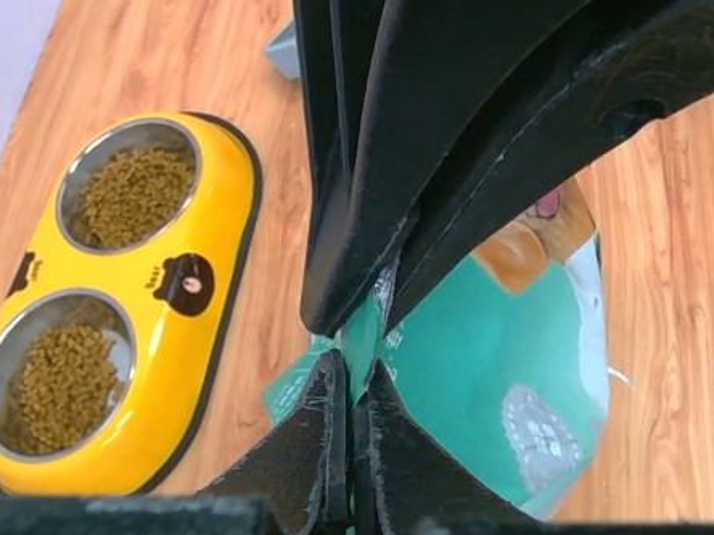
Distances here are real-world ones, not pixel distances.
(1) Straight-line distance, the spot at pixel (634, 404) to the spot at pixel (155, 482)?
Solution: around 34.3 cm
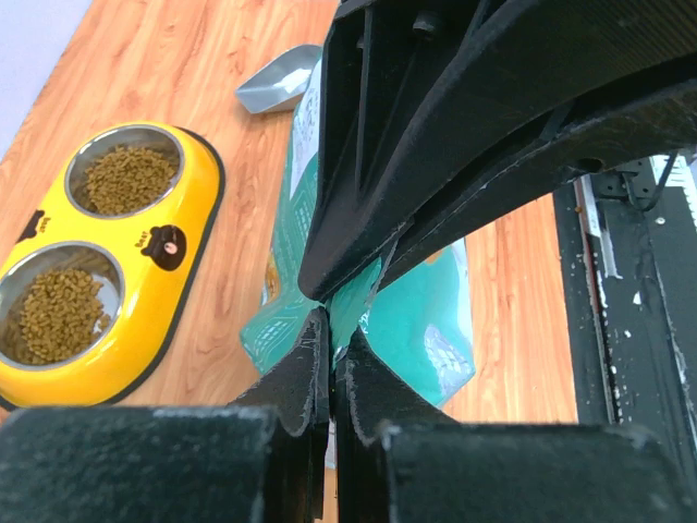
(2) Straight-line distance, the spot at pixel (658, 265) to the spot at pixel (500, 246)?
Solution: around 16.8 cm
